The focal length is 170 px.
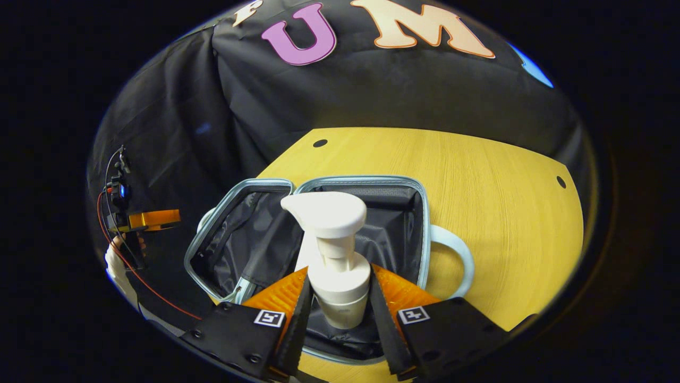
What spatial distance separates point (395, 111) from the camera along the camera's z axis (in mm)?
478

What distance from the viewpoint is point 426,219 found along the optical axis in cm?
20.3

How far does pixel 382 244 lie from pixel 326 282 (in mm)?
165

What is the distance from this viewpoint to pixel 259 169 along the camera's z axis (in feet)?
2.866

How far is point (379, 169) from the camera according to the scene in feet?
1.398

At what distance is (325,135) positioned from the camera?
0.658 meters

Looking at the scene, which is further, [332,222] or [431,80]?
[431,80]

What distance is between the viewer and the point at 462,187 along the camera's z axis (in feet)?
1.016

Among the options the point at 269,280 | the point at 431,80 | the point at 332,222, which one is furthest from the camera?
the point at 431,80

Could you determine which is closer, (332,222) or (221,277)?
(332,222)

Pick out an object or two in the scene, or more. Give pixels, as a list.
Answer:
- white sleeve (114, 263)

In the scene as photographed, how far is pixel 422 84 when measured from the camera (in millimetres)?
349

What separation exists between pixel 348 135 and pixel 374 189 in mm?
400

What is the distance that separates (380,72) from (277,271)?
62.1 cm

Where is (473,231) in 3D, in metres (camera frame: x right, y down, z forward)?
(0.247, 0.073, 0.235)

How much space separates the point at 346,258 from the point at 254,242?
24.8 centimetres

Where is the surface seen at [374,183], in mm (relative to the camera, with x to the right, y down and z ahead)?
(60, -26, 291)

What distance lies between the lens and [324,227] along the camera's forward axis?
8.3cm
